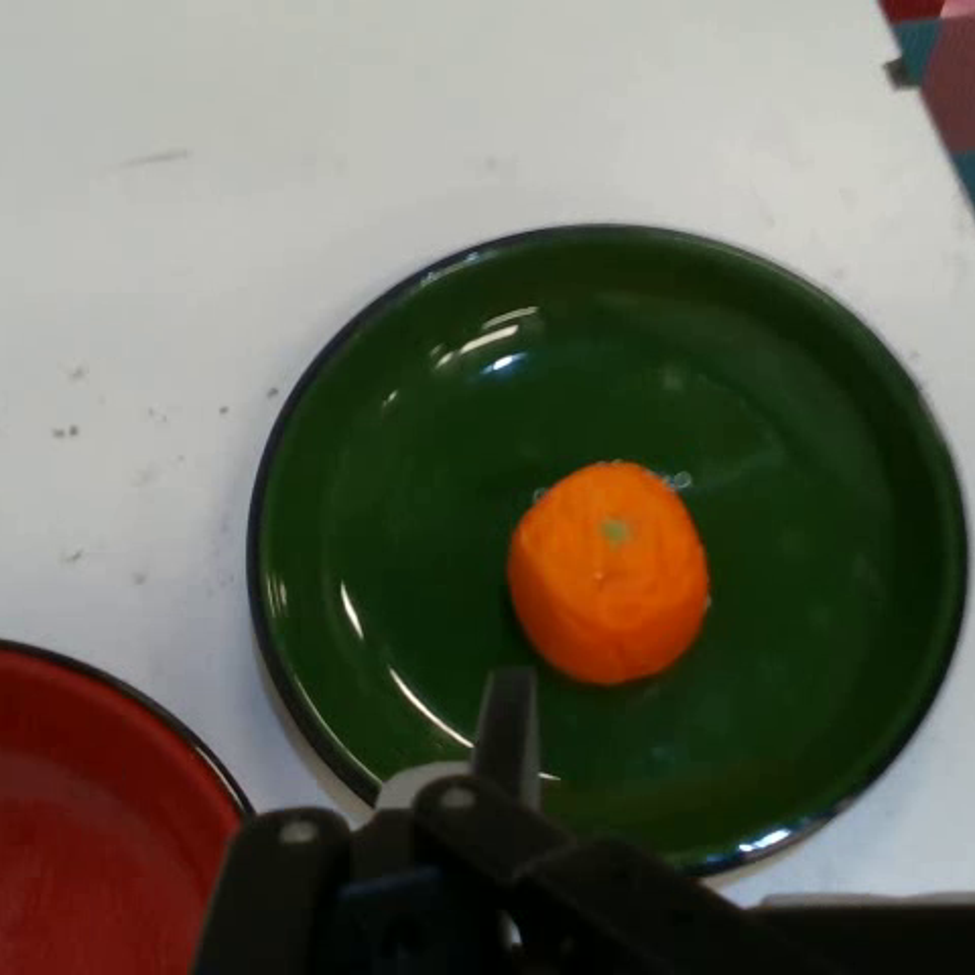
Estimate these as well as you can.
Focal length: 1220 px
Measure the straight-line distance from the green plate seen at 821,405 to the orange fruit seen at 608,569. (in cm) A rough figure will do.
I get 11 centimetres.

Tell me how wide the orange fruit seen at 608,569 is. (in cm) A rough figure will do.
6 centimetres, roughly.

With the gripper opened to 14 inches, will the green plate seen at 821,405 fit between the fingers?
yes

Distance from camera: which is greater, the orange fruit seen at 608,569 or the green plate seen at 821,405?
The green plate.

